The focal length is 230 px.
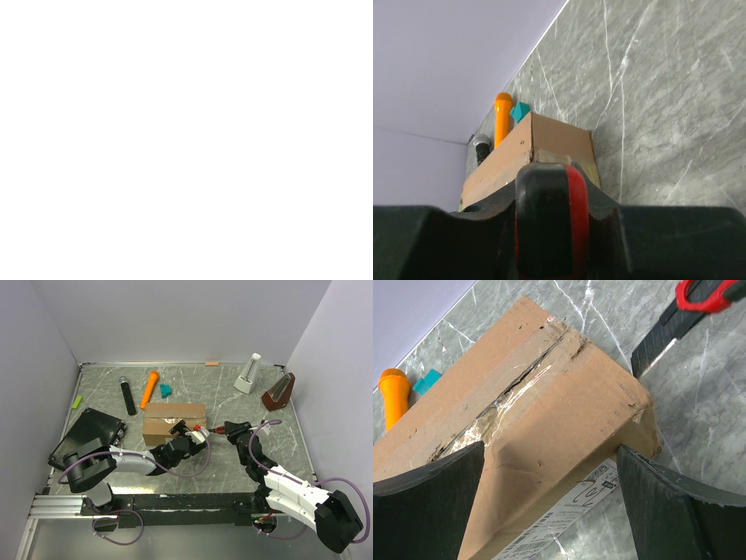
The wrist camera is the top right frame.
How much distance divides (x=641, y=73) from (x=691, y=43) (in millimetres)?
65

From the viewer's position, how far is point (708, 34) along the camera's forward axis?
234 mm

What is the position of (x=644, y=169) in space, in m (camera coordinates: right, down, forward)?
(0.091, 0.035, 0.258)

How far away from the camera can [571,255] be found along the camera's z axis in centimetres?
6.7

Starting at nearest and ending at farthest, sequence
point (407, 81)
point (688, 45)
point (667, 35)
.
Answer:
point (688, 45), point (667, 35), point (407, 81)

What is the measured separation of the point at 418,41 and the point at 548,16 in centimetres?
33.0

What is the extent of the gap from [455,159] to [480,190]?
2.056 ft

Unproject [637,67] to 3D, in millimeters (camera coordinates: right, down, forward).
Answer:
(97, -94, 300)

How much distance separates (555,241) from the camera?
0.218 ft

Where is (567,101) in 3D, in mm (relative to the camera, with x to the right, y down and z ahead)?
(6, -68, 415)

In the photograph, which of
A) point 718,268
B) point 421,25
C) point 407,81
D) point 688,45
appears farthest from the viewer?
point 407,81

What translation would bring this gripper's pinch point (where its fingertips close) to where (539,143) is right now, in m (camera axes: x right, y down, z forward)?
(-0.023, -0.013, 0.120)

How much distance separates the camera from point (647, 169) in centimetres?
25.5

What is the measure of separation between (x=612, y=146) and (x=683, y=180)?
102mm

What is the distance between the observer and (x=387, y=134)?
81.0 centimetres

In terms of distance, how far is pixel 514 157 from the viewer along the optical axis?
29.0 centimetres

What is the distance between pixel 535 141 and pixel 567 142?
1.98 inches

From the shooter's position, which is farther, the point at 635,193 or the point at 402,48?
the point at 402,48

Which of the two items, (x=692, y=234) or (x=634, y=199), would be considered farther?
(x=634, y=199)

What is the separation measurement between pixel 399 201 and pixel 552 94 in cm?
64.0

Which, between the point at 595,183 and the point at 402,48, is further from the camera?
the point at 402,48

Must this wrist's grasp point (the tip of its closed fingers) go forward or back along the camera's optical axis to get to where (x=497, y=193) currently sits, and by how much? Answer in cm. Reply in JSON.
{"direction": "back", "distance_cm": 5.6}

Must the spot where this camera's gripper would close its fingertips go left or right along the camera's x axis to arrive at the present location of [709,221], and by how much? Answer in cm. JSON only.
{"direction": "right", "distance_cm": 2.6}

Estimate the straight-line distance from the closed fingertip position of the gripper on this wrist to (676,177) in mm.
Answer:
143

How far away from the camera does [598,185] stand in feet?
0.99

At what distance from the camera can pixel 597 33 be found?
39.0 cm

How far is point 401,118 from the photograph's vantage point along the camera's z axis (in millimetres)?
784
